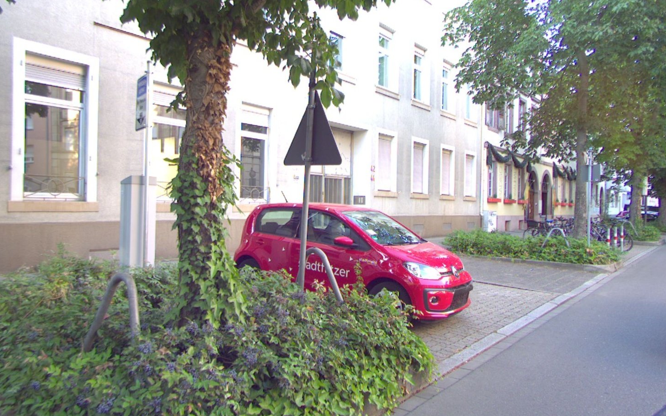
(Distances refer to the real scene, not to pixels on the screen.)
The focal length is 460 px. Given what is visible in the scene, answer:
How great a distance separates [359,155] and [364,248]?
32.8ft

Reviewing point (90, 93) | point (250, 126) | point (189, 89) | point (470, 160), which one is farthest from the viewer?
point (470, 160)

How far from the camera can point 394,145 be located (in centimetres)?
1675

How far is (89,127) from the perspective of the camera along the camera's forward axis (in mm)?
8096

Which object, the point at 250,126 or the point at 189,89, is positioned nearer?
the point at 189,89

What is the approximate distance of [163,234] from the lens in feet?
30.4

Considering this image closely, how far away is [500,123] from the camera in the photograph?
987 inches

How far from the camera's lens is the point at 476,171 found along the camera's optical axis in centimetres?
2273

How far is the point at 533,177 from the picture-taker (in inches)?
1209

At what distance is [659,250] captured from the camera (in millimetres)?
18441

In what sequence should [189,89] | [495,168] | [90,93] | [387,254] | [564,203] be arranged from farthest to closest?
[564,203] → [495,168] → [90,93] → [387,254] → [189,89]

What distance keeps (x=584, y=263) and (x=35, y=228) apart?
12117 millimetres

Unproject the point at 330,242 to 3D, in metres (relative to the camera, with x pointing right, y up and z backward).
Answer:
(-0.05, -0.45, -6.16)

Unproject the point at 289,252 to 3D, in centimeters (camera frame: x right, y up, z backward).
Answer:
(-64, -61, -652)

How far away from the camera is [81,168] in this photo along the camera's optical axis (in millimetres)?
8162

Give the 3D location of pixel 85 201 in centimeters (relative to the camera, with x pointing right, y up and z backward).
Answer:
(-459, 11, -803)

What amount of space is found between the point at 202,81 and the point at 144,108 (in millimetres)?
10445

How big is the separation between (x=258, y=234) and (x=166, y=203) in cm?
343

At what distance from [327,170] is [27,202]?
29.4ft

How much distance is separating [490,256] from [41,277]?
1125 cm

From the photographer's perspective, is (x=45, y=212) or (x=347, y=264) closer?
(x=347, y=264)

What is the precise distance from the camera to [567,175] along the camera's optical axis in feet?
122
